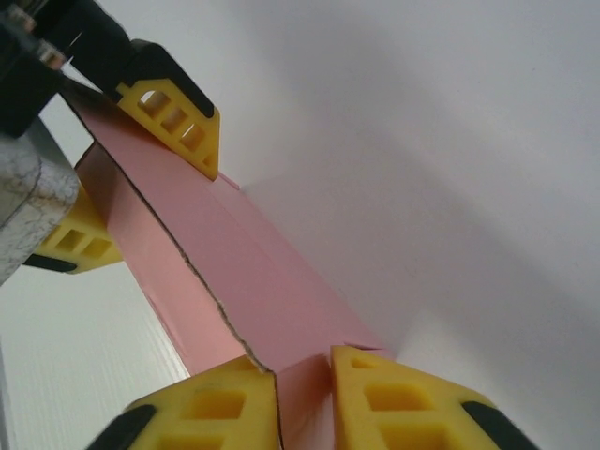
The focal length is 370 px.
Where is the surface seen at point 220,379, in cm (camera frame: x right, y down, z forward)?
(-1.7, 3.1, 7.4)

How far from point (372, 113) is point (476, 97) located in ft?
0.209

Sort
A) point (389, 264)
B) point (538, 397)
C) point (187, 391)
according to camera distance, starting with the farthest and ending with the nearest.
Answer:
point (389, 264) > point (538, 397) > point (187, 391)

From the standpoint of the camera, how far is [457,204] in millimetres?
203

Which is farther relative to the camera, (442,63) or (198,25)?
(198,25)

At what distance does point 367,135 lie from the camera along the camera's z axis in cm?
23.8

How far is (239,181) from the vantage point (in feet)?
0.846

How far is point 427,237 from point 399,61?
0.424ft

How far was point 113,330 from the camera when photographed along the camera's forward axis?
9.70 inches

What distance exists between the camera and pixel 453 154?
215 mm

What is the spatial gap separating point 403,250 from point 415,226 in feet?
0.052

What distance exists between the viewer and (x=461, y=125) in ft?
0.720

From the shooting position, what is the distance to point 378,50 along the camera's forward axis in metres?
0.261

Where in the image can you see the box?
(234, 271)

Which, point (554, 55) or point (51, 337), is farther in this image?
point (51, 337)

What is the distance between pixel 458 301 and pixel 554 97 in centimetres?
13.1

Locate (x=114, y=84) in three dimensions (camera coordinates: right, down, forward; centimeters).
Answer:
(-6.7, -5.0, 13.1)

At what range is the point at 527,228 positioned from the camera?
187mm
